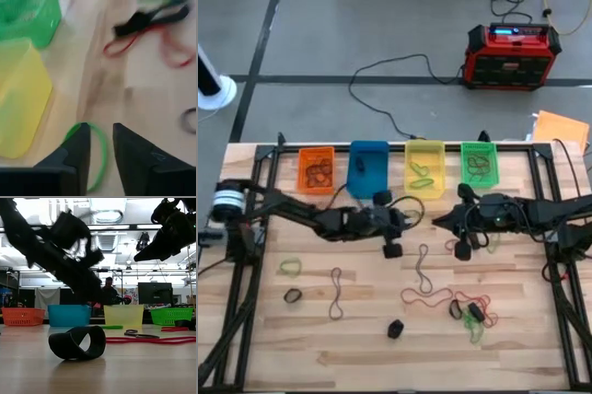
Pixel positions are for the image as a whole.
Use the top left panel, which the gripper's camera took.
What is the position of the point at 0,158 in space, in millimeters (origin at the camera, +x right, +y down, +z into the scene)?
(-114, 71, 198)

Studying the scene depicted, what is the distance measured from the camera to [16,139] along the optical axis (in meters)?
0.17

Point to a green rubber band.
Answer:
[95,150]

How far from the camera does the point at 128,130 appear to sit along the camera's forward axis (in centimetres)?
9.6

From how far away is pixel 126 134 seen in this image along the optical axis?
0.09 meters

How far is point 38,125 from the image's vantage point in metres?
0.21

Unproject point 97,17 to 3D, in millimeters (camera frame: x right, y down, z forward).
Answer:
(-2, -141, 309)

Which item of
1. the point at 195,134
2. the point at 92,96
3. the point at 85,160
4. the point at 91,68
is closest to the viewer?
the point at 85,160

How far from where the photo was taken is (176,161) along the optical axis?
6.3cm

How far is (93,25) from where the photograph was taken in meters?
0.30

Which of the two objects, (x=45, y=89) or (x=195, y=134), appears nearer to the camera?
(x=195, y=134)

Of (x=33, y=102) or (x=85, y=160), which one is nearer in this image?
(x=85, y=160)

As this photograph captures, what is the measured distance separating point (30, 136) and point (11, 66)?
11.4 centimetres

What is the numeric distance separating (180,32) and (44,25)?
0.20 meters

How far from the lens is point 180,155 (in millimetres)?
150

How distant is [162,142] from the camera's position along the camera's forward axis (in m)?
0.16

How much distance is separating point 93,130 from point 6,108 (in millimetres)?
88

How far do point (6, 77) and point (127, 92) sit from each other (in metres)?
0.19
